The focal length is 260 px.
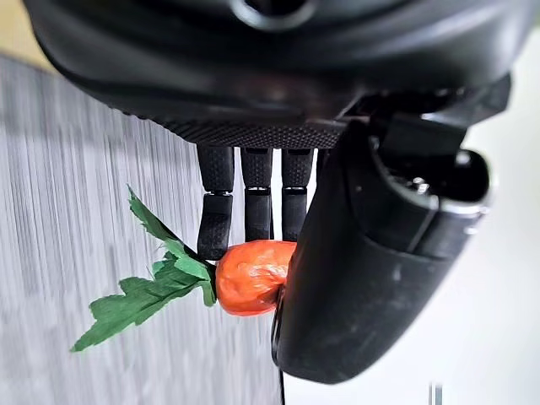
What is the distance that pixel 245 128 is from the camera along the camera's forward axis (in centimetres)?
9.0

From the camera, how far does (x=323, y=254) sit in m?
0.061

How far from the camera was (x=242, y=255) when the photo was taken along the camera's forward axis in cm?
14.0

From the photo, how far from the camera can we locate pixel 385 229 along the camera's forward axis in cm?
5.1

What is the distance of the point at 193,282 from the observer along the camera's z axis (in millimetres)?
146

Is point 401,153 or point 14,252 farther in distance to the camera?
point 14,252

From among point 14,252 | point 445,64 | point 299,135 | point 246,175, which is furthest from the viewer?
point 14,252

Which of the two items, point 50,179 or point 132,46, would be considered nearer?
point 132,46

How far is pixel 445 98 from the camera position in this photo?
48 mm

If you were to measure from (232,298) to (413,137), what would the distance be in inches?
4.44

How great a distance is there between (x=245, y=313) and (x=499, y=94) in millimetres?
130

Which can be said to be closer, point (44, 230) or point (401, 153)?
point (401, 153)

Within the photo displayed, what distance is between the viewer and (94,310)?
0.136m

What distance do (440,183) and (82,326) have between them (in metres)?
0.963

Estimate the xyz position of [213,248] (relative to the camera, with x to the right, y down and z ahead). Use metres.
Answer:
(-0.041, 0.022, 0.151)

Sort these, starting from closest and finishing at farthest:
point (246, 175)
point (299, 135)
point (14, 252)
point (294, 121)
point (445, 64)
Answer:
point (445, 64)
point (294, 121)
point (299, 135)
point (246, 175)
point (14, 252)

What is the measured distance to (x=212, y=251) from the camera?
0.497ft

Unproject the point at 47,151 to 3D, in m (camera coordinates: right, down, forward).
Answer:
(-0.624, -0.157, 0.677)

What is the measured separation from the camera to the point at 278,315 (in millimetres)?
93

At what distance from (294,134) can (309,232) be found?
41mm

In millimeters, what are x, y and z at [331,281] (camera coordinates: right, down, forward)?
(12, 17, 61)

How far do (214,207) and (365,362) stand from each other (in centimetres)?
11.5
